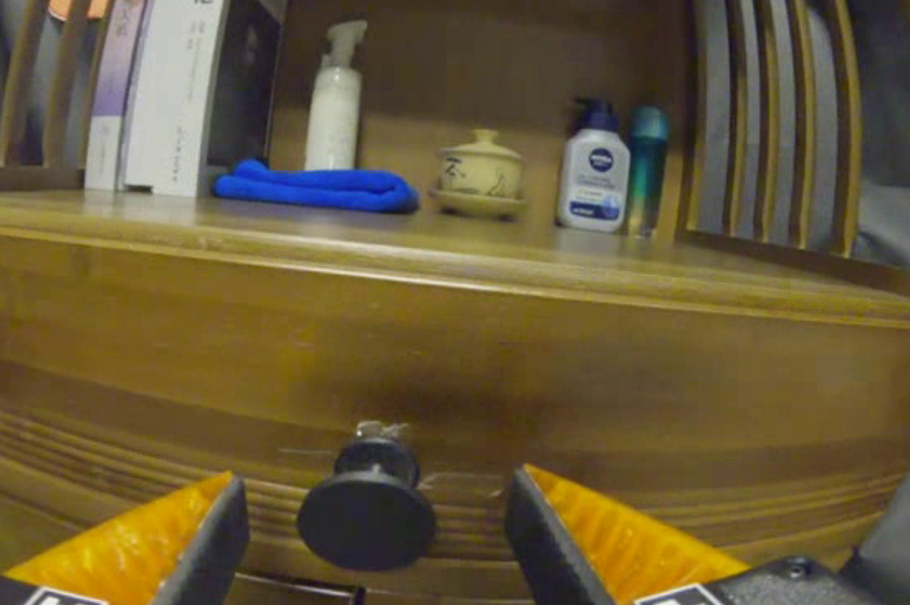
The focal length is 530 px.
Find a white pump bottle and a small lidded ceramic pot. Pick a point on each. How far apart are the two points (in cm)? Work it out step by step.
White pump bottle: pixel (333, 98), depth ≈ 53.5 cm
Small lidded ceramic pot: pixel (480, 167), depth ≈ 53.4 cm
Offset in the image plane ≈ 17.6 cm
Depth offset = 53.5 - 53.4 = 0.1 cm
Straight-line distance = √(offset in the image plane² + depth offset²) = √(17.6² + 0.1²) = 17.6 cm
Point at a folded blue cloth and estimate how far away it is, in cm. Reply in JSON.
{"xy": [318, 185], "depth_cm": 50.1}
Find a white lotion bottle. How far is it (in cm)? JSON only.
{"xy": [593, 167], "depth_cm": 51.5}
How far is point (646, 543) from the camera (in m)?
0.091
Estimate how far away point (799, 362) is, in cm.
14.0
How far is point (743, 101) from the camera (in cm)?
37.9
